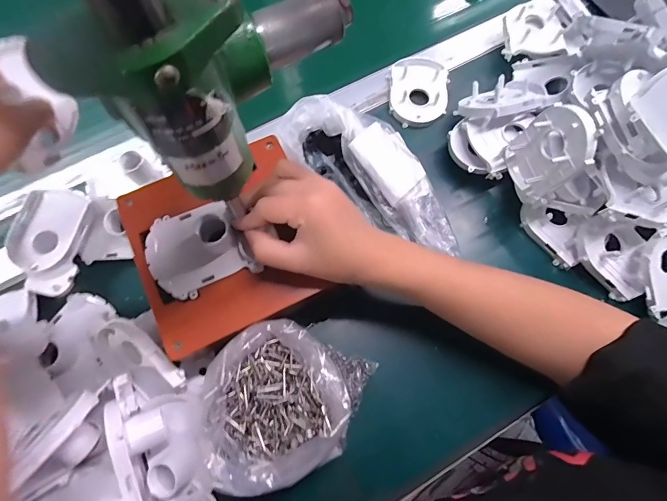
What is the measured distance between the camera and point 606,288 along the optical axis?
0.367 metres

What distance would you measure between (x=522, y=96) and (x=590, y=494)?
34.8 centimetres

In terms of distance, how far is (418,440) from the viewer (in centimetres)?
34.1

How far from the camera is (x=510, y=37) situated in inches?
17.11

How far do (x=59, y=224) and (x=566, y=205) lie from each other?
48.7 centimetres

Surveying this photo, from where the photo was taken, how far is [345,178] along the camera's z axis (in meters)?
0.404

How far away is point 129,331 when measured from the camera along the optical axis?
0.972ft

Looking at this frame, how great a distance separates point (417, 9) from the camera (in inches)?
34.90

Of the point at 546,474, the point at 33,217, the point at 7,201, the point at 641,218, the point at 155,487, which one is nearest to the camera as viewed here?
the point at 546,474

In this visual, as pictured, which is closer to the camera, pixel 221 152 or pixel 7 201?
pixel 221 152

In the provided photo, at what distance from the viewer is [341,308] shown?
1.201 ft

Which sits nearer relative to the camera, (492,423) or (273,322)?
(273,322)

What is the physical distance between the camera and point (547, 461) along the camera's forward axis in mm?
237

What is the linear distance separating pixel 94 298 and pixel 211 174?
0.801ft

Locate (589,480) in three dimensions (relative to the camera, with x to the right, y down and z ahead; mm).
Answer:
(147, 131, 214)

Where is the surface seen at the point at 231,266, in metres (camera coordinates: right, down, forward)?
(-0.083, 0.013, 0.303)

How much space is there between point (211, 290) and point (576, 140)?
0.327m

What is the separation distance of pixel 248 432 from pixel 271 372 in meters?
0.044

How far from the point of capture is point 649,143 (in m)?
0.305

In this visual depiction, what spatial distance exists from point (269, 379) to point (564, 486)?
199mm

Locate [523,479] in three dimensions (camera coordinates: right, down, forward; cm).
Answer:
(11.7, 14.1, 23.0)

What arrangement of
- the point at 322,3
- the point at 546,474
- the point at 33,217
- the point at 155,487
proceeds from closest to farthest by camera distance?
1. the point at 322,3
2. the point at 546,474
3. the point at 155,487
4. the point at 33,217

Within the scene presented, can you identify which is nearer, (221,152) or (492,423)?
(221,152)
